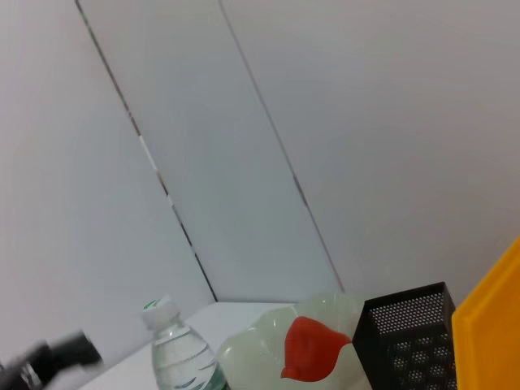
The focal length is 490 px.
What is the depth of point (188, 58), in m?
0.774
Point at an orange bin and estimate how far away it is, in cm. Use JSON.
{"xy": [487, 329], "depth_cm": 32.6}
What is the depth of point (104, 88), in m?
0.971
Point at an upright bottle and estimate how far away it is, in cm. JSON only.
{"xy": [180, 351], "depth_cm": 44.8}
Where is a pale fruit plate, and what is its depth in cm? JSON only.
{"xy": [262, 351], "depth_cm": 62.9}
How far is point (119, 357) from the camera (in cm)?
92.5
